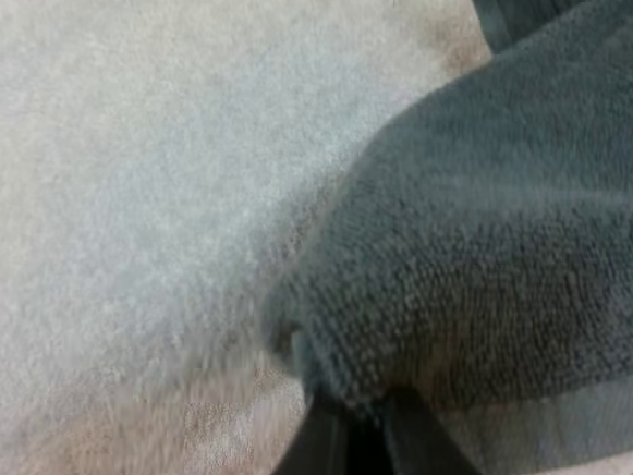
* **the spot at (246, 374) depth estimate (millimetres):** 380
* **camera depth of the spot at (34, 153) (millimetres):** 406
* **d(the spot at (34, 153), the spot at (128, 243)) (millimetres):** 79
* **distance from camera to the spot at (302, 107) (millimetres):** 411
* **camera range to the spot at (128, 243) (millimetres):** 395
